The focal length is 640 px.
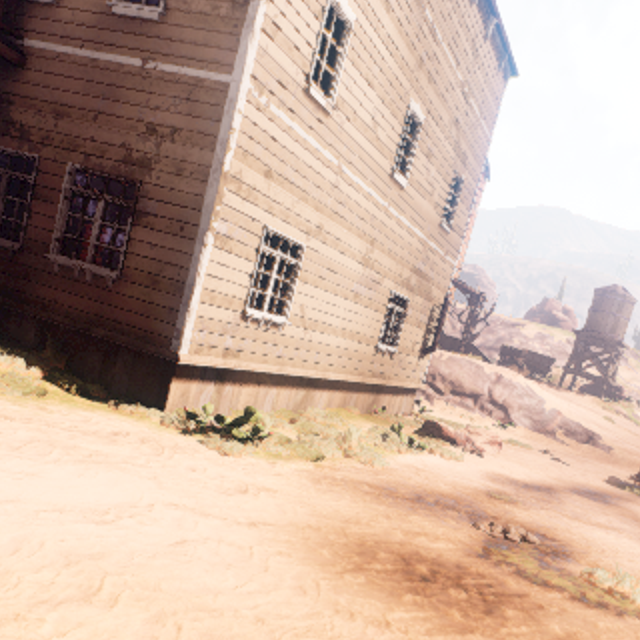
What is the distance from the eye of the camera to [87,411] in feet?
31.2

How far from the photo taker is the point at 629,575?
6.81 meters

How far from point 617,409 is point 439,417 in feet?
59.6

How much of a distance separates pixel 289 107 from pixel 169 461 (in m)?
6.33

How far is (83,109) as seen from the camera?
1156 cm

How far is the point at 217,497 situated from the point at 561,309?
59450mm

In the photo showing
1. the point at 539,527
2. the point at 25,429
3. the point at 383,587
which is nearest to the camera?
the point at 383,587

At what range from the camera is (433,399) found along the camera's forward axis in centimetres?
2551

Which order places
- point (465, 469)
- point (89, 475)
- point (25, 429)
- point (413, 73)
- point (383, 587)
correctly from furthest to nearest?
point (413, 73) > point (465, 469) > point (25, 429) > point (89, 475) > point (383, 587)

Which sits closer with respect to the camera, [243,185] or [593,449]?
[243,185]

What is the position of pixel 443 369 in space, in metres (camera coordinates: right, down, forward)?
(5.32, 2.16, 26.99)

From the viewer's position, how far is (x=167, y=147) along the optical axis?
10.8 metres

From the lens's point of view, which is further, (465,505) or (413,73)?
(413,73)

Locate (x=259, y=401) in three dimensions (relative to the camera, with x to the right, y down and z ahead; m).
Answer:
(-1.10, 1.63, 12.66)

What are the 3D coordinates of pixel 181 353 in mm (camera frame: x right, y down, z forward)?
(-1997, 590, 10247)

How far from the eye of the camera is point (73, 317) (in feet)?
36.9

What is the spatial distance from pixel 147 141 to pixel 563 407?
66.1ft

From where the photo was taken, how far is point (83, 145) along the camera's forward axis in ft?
37.7

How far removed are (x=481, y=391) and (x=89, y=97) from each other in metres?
18.5

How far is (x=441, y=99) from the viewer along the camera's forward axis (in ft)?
55.0

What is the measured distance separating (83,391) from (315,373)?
4.83 meters

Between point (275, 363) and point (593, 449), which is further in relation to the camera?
point (593, 449)

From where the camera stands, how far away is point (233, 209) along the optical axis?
1069 cm
